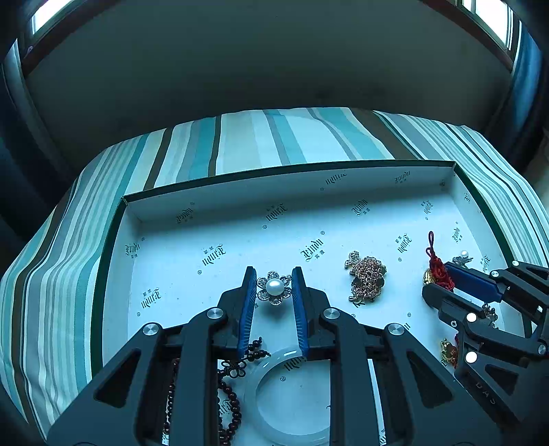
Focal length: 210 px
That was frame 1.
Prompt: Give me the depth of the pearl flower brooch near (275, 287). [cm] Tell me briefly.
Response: 12 cm or so.

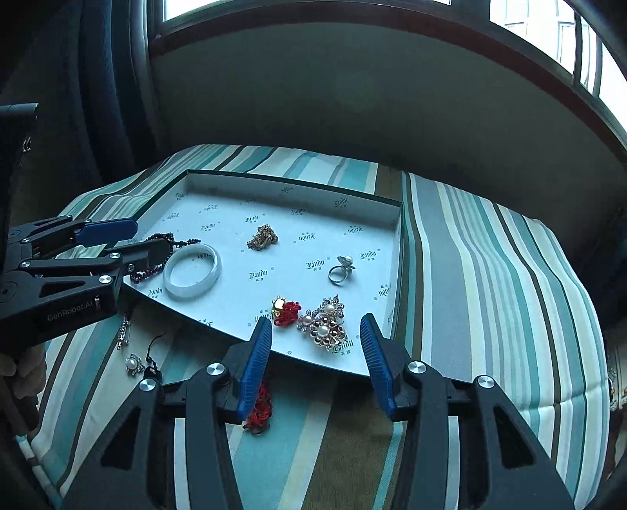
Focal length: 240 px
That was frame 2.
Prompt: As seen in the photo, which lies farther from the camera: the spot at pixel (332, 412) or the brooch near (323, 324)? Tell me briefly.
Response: The brooch near (323, 324), by depth.

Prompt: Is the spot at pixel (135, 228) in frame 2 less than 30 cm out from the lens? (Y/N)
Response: Y.

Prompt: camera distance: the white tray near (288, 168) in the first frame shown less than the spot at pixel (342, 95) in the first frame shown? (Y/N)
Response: Y.

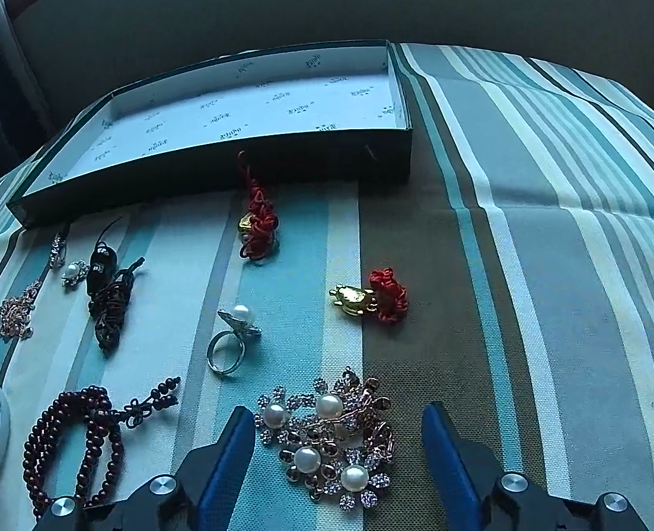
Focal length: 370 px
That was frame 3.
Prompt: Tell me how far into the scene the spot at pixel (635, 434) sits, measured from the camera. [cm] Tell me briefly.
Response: About 10 cm from the camera.

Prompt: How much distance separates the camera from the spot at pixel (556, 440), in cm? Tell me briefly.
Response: 10 cm from the camera.

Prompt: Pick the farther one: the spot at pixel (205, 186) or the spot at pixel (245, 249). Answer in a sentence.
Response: I think the spot at pixel (205, 186).

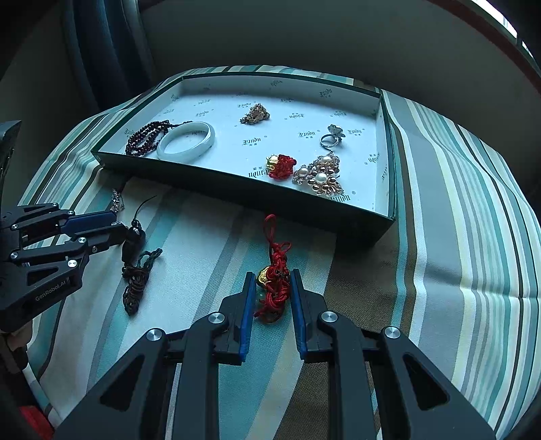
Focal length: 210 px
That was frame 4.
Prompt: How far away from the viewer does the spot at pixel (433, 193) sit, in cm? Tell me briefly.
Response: About 17 cm.

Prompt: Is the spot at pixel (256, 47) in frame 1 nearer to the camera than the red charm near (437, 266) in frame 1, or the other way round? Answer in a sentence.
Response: The red charm near (437, 266) in frame 1 is nearer the lens.

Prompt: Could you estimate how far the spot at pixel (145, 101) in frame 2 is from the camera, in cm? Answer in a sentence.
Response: The spot at pixel (145, 101) in frame 2 sits about 56 cm away.

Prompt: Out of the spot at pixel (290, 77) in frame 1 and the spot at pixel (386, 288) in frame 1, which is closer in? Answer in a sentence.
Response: The spot at pixel (386, 288) in frame 1 is nearer.

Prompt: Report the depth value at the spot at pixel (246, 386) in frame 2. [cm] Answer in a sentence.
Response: It's about 7 cm away.

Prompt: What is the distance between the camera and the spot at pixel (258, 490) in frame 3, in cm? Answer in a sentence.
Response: The camera is 11 cm from the spot at pixel (258, 490) in frame 3.

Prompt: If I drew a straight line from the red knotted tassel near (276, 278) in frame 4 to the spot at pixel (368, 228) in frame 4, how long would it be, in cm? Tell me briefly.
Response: 7 cm or so.

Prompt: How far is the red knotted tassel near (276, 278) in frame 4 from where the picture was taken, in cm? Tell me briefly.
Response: Estimated at 12 cm.

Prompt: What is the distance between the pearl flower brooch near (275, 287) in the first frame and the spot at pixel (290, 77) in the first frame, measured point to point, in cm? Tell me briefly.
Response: About 54 cm apart.

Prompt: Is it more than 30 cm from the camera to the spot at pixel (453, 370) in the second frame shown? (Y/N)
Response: N.

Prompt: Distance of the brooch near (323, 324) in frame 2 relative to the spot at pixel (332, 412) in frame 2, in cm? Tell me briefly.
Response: Around 7 cm.

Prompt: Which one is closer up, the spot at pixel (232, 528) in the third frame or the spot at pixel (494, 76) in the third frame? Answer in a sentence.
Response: The spot at pixel (232, 528) in the third frame is closest.

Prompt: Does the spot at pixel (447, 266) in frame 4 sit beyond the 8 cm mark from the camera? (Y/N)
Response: Y.

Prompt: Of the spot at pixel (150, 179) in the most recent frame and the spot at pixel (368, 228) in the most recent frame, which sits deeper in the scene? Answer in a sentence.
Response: The spot at pixel (150, 179) in the most recent frame is deeper.

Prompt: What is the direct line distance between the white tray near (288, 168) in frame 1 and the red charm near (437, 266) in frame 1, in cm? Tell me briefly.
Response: Close to 14 cm.

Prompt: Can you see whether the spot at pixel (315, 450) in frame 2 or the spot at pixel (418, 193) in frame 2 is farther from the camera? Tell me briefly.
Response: The spot at pixel (418, 193) in frame 2.

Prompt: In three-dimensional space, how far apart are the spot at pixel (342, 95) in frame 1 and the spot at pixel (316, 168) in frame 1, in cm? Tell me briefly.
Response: Somewhere around 52 cm.

